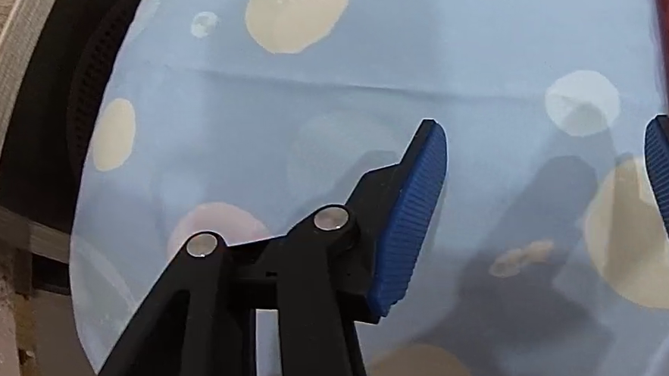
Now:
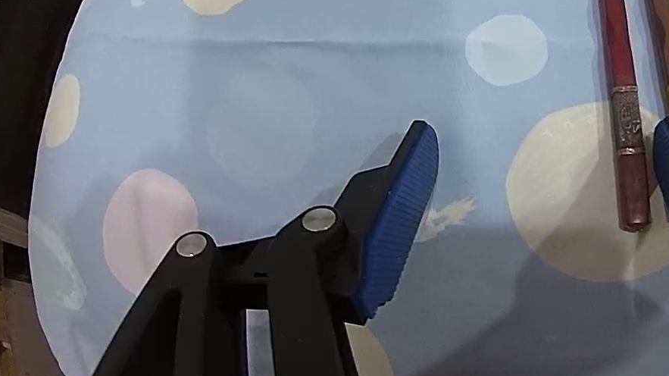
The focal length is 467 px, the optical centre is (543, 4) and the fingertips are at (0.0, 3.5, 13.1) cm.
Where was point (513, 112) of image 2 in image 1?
[589, 160]
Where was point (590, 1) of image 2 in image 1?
[656, 60]
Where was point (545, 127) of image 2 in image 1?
[618, 174]
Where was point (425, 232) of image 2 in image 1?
[508, 268]
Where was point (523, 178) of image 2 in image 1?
[600, 221]
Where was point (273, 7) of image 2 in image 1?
[349, 51]
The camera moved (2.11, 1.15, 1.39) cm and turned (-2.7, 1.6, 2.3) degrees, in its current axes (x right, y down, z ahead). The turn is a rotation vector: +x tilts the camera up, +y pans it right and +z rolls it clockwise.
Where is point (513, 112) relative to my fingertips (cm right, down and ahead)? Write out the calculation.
Same point in image 1: (589, 160)
Lens distortion: small
With the camera's turn undone = (589, 160) rotated by (2.7, -1.6, -2.3) degrees = (581, 134)
Shift in x = 581 - 513 = 68 px
Pixels from centre = 581 - 543 = 38 px
Depth = (focal length * move right - pixels from centre * move ahead) / shift = (467 * 2.11 - 38 * 1.39) / 68 = (985.37 - 52.82) / 68 = 932.55 / 68 = 13.7 cm
Right of the camera = (x - centre x) * depth / focal length = (513 - 543) * 13.7 / 467 = -0.9 cm
Down from the camera = (y - centre y) * depth / focal length = (112 - 4) * 13.7 / 467 = 3.2 cm
Offset = (right, down, depth) - fingertips = (-0.9, 3.2, 13.7) - (0.0, 3.5, 13.1) = (-0.9, -0.3, 0.6) cm
Would closing now pinch that exact spot? maybe
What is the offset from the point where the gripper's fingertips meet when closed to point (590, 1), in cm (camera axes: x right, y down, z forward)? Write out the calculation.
Same point in image 1: (656, 60)
Lens distortion: small
With the camera's turn undone = (656, 60) rotated by (2.7, -1.6, -2.3) degrees = (644, 33)
Shift in x = 644 - 590 = 54 px
Pixels from centre = 644 - 543 = 101 px
Depth = (focal length * move right - pixels from centre * move ahead) / shift = (467 * 2.11 - 101 * 1.39) / 54 = (985.37 - 140.39) / 54 = 844.98 / 54 = 15.6 cm
Right of the camera = (x - centre x) * depth / focal length = (590 - 543) * 15.6 / 467 = 1.6 cm
Down from the camera = (y - centre y) * depth / focal length = (1 - 4) * 15.6 / 467 = -0.1 cm
Offset = (right, down, depth) - fingertips = (1.6, -0.1, 15.6) - (0.0, 3.5, 13.1) = (1.6, -3.6, 2.5) cm
Would closing now pinch that exact spot? no
